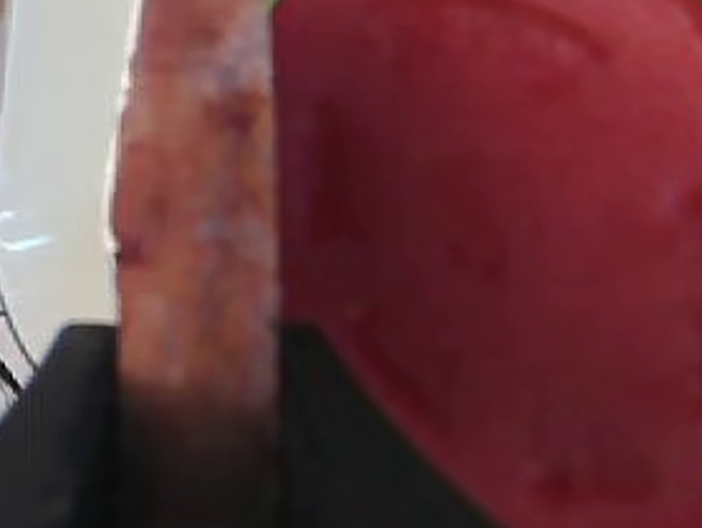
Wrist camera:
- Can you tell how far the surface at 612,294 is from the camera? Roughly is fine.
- 14cm
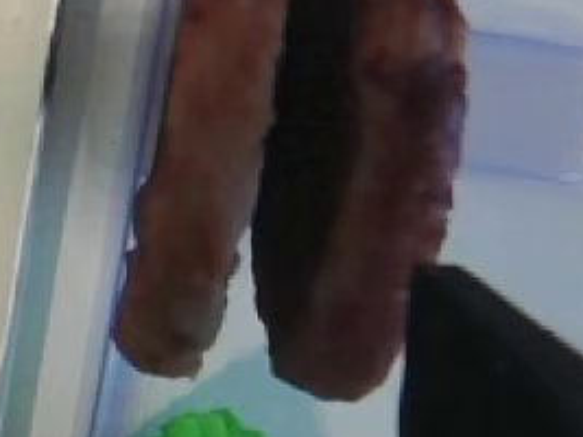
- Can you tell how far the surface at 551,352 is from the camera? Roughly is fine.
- 10cm
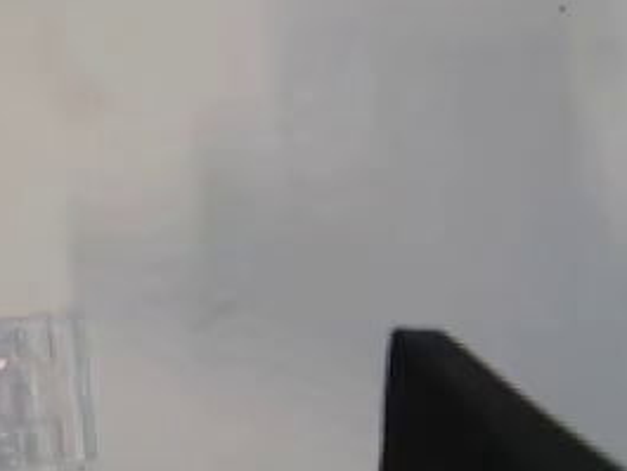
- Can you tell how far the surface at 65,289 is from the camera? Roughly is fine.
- 29cm
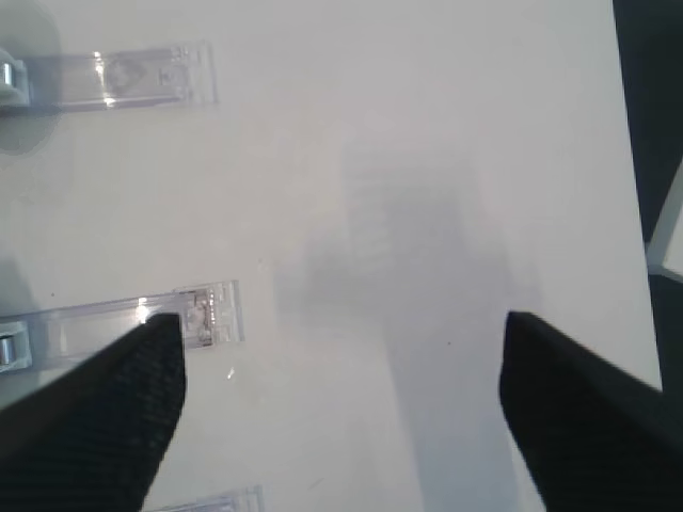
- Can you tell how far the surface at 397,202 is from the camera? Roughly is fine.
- 33cm
